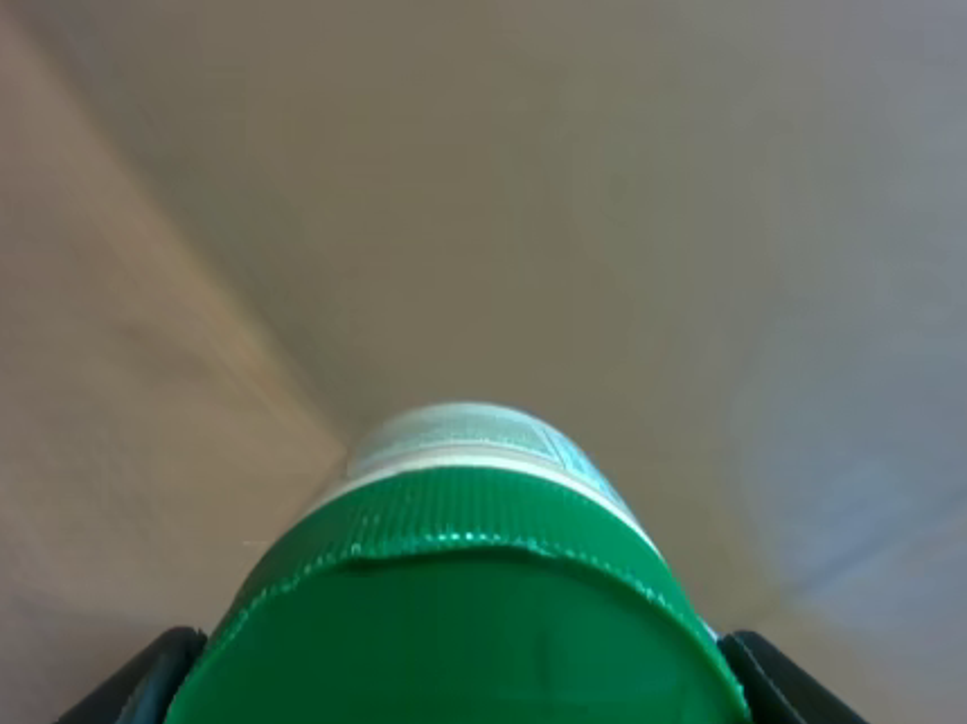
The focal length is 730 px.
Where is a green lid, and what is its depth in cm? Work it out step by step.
Location: (458, 664)
Edge pixels: (213, 639), (708, 639)
Span in pixels = 708 - 213 = 495 px
True span ~ 5.0 cm
Distance from the camera = focal length * true span / span in pixels = 730 * 5.0 / 495 = 7.4 cm
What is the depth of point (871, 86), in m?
0.254
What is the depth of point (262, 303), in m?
0.369
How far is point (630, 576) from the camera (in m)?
0.075
